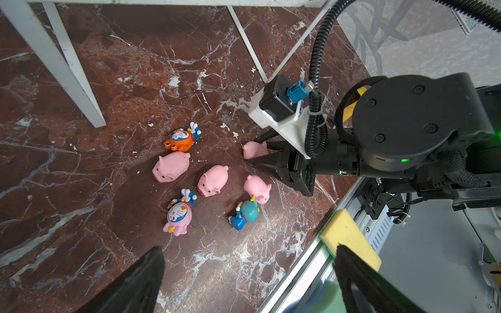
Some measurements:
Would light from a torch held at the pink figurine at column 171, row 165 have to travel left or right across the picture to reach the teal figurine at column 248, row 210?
Right
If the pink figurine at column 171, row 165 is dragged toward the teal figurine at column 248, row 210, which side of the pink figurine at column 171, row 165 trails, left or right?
Left
